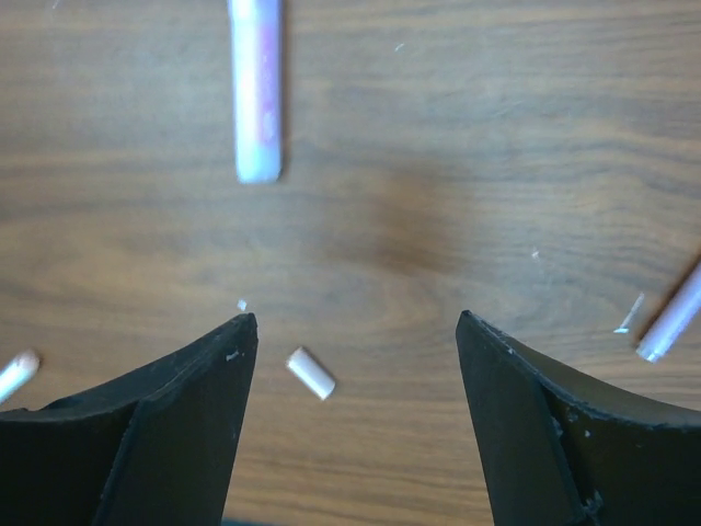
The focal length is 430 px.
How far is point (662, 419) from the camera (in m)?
0.06
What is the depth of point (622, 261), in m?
0.22
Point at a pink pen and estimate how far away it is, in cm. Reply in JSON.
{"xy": [256, 19], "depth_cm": 19.2}
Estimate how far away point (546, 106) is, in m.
0.20
